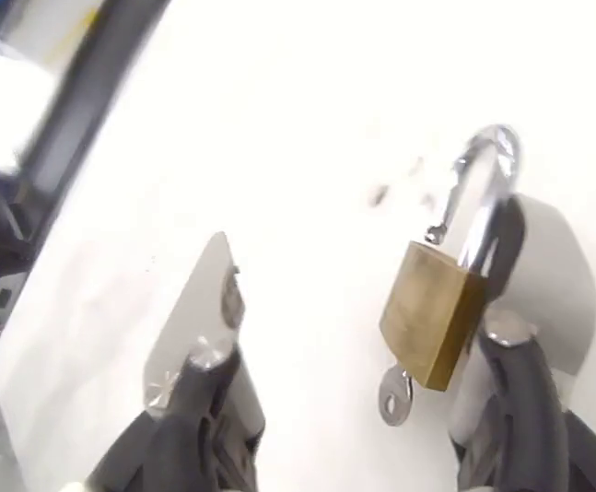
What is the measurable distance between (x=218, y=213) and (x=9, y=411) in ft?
0.90

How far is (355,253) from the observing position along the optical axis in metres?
0.18

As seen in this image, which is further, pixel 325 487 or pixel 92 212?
pixel 92 212

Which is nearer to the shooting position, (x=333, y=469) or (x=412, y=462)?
(x=412, y=462)

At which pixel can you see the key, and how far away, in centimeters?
(395, 404), 15.4 centimeters

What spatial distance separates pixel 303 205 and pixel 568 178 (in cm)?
11.8

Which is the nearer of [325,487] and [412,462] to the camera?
[412,462]

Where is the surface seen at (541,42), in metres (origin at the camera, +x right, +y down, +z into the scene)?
(0.091, -0.077, 0.153)

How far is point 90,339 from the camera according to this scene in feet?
1.06

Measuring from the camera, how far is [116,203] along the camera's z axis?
14.03 inches

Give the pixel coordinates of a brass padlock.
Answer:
(432, 314)

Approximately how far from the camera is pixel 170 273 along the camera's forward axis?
10.86 inches

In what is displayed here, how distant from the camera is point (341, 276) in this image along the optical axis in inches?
7.35

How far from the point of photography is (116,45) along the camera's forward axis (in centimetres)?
108.5

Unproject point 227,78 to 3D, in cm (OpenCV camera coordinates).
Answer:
(-4.6, -10.8, 29.7)

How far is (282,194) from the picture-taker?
8.92 inches

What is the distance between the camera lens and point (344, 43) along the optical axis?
9.00 inches

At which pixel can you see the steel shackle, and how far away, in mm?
(484, 175), 157 mm

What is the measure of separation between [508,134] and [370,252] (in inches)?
2.75

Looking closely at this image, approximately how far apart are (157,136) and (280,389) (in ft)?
0.74
